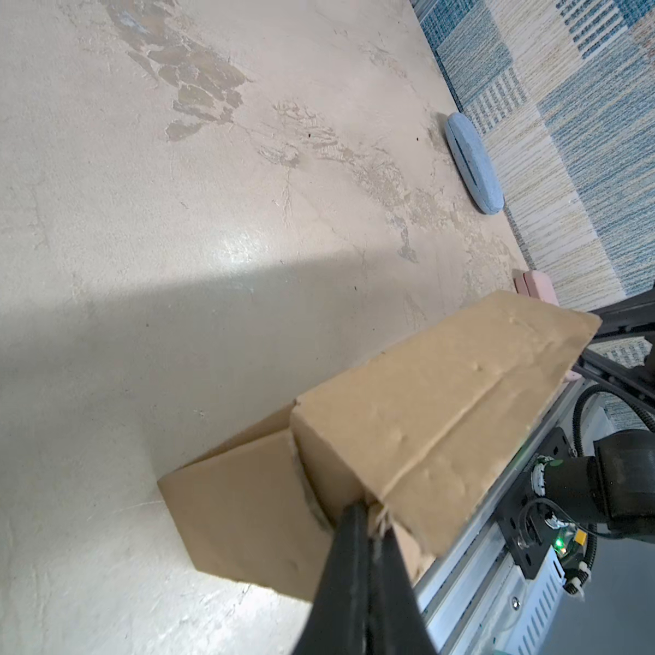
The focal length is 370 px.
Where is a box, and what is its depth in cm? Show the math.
Position in the image: (408, 433)
Edges: (356, 367), (451, 542)
Size in the image = √((451 − 356)² + (542 − 367)²) = 199 px
Actual size ≈ 5.4 cm
Depth = focal length × actual size / size in the image = 370 × 5.4 / 199 = 10.0 cm
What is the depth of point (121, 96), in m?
0.260
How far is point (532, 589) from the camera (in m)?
0.367
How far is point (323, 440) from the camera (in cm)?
9.3
